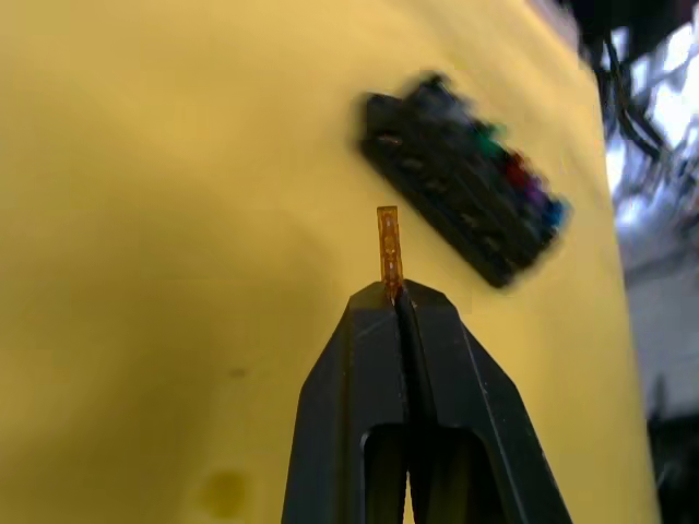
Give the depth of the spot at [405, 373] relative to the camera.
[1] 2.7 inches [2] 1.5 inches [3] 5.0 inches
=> 1
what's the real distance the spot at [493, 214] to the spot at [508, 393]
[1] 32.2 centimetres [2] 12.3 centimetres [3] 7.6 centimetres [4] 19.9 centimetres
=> 2
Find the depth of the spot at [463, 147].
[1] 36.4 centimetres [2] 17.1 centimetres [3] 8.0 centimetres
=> 2
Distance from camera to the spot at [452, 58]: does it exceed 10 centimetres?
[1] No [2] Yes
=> 2
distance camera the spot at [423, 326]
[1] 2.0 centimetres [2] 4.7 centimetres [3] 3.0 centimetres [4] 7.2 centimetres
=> 4
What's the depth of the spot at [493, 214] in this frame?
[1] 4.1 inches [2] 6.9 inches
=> 2
